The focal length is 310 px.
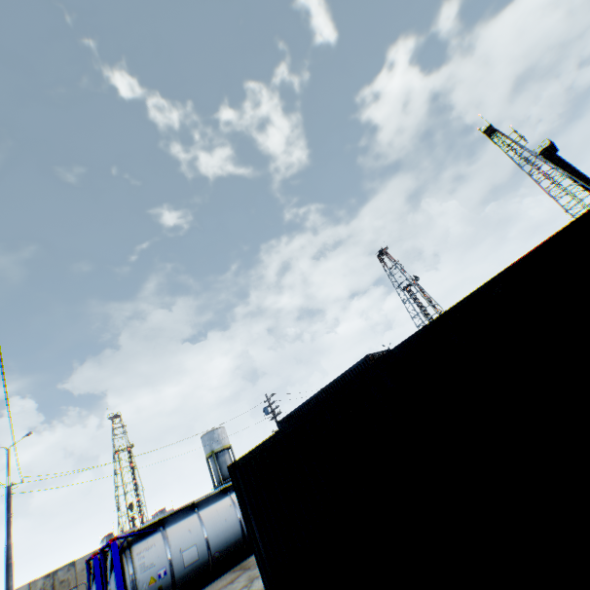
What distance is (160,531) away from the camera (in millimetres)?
12726

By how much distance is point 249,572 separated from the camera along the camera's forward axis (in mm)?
10994

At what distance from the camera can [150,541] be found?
1229 cm

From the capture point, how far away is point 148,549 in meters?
12.1

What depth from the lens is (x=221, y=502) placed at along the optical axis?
14.4 metres

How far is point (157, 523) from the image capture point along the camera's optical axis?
1310cm

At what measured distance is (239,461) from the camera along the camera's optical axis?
779cm

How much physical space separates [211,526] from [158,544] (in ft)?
7.14

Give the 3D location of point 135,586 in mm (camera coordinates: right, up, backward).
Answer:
(-5694, -10462, -11251)

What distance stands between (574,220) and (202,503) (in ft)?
54.5

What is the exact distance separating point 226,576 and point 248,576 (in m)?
2.54

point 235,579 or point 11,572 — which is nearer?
point 235,579

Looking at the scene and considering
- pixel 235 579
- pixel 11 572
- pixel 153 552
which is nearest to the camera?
pixel 235 579

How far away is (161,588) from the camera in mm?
11651

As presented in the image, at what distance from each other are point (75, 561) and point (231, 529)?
57.4ft

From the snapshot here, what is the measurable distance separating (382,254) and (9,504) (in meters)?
74.9

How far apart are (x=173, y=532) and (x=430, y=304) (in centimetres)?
6520

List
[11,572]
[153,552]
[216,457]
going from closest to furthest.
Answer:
1. [153,552]
2. [11,572]
3. [216,457]

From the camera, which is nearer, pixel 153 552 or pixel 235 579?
pixel 235 579

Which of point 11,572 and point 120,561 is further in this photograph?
point 11,572

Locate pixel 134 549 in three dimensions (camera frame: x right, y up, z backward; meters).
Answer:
(-6.09, -9.70, -11.93)

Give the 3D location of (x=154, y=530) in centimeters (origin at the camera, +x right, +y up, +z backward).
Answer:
(-569, -955, -1271)

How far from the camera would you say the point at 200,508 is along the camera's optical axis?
14.0 meters
